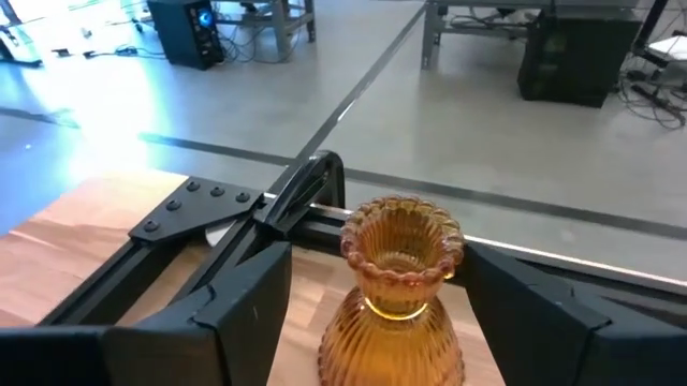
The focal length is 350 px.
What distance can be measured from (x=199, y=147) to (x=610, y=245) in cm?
196.4

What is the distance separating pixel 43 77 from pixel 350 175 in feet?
9.497

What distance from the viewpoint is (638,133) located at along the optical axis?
6.017 ft

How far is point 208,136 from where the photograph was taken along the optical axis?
200.7 cm

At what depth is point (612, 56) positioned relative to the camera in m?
1.860

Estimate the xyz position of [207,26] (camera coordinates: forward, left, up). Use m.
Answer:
(2.691, 1.083, 1.329)

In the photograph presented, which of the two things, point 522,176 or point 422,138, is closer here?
point 522,176

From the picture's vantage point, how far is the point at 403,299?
9.9 cm

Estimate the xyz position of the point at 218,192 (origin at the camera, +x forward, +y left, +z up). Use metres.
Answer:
(0.231, 0.085, 0.003)

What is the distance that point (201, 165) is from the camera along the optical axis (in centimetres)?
178.3

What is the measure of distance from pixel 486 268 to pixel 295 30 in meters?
3.525

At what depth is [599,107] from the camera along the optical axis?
204.5 centimetres

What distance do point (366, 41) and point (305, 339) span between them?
130.23 inches

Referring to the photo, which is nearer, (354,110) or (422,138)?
(422,138)

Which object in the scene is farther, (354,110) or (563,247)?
(354,110)

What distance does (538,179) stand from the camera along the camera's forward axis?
1.586m

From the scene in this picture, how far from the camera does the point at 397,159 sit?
1750 mm
